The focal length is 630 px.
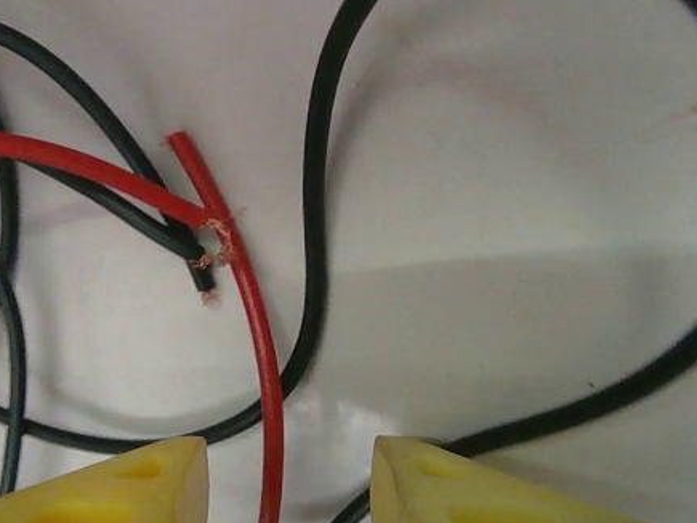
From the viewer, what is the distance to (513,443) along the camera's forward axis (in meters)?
0.09

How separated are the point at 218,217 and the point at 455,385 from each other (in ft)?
0.15

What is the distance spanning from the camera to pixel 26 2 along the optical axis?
0.339 feet

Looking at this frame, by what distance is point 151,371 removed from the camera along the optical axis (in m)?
0.12

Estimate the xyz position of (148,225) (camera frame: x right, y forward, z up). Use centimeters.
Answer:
(-3.3, 10.2, 0.6)

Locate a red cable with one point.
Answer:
(271, 392)

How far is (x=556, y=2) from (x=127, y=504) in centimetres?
7.8

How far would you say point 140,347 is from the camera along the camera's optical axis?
0.380 ft

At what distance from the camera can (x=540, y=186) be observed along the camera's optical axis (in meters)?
0.08

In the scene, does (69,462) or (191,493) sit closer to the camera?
(191,493)

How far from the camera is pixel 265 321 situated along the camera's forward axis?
0.330 feet

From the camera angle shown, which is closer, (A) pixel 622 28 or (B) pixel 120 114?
(A) pixel 622 28

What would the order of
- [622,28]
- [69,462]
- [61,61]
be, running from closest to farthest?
[622,28] → [61,61] → [69,462]

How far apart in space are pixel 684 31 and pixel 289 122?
0.05m

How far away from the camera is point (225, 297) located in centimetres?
10.6

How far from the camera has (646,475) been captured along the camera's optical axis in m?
0.09

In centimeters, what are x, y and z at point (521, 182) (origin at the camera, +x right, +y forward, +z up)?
(2.2, 8.5, 1.0)
